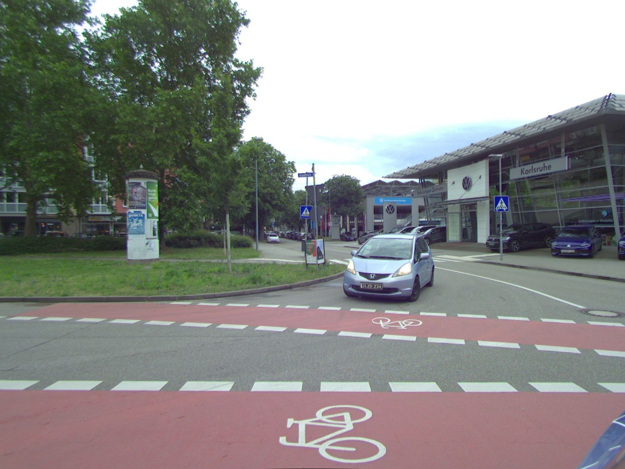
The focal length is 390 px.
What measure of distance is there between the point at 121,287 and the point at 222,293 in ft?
10.4

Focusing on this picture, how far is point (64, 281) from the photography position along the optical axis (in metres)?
12.1

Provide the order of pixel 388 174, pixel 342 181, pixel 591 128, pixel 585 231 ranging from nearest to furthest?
pixel 585 231, pixel 591 128, pixel 388 174, pixel 342 181

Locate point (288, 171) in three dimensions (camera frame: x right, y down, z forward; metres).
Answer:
(-4.13, -10.27, 65.63)

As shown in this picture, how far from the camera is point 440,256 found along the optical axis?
2284cm

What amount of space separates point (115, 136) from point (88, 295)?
1473cm

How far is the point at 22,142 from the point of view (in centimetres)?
2168

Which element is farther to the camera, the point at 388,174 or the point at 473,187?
the point at 388,174

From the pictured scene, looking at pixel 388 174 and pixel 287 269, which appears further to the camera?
pixel 388 174

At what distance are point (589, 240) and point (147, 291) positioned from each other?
1967cm

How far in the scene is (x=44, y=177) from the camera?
21423mm

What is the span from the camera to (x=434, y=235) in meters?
34.6

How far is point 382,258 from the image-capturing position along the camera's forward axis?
903 cm

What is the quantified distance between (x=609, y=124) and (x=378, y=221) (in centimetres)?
4617

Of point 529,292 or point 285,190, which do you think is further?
point 285,190

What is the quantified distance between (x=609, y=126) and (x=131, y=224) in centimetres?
2753

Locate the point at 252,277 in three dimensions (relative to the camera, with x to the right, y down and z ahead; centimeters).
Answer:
(-172, 118, 1115)

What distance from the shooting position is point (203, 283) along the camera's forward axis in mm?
10710

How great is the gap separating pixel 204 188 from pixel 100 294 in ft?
14.9

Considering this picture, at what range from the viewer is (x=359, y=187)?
6391 centimetres

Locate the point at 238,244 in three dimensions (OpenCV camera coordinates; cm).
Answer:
(-673, 89, 3529)

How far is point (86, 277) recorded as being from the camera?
45.3 ft

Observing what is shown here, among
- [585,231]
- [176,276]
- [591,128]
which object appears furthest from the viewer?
[591,128]
